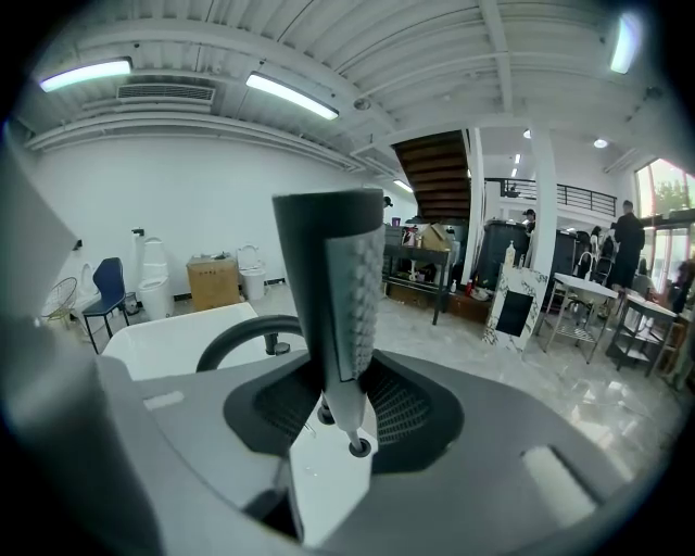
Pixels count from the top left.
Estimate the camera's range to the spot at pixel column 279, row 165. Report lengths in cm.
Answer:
The camera is 261.8 centimeters from the spot at pixel column 279, row 165.
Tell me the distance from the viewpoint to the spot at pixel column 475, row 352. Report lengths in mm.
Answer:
1247 millimeters, roughly.
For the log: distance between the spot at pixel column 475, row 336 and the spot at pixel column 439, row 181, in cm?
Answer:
I get 312.5 centimeters.
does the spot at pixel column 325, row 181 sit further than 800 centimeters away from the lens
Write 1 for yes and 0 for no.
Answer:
0
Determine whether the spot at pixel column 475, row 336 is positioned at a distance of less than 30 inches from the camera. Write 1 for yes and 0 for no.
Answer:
0
